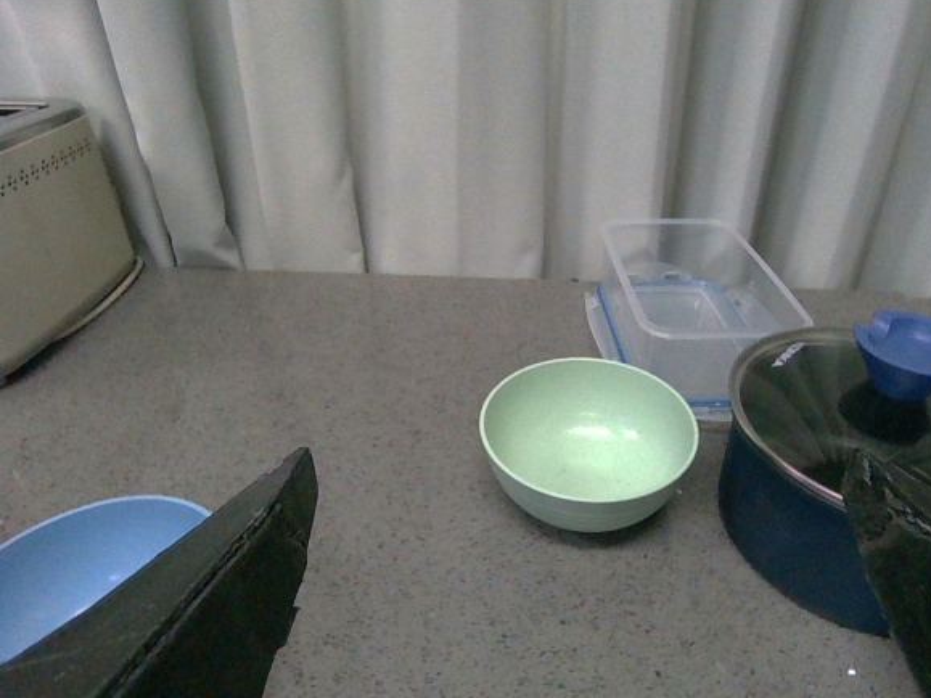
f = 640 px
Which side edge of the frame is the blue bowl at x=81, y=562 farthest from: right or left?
right
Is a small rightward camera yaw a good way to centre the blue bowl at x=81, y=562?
no
